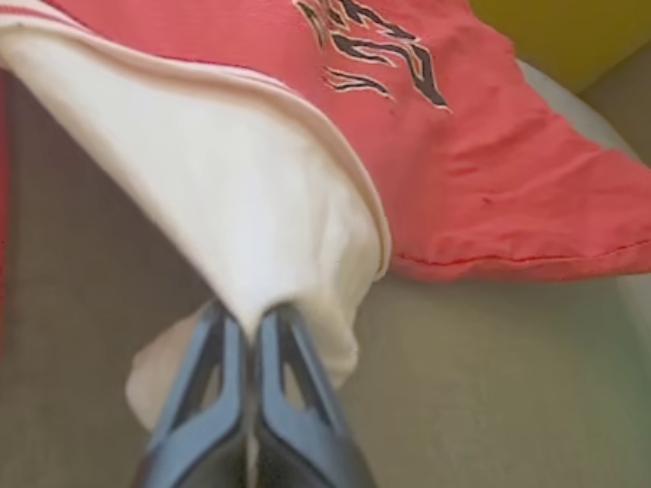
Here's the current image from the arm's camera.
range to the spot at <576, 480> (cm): 31.3
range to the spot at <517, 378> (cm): 31.1
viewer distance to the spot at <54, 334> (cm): 17.0
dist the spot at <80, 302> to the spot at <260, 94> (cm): 7.3
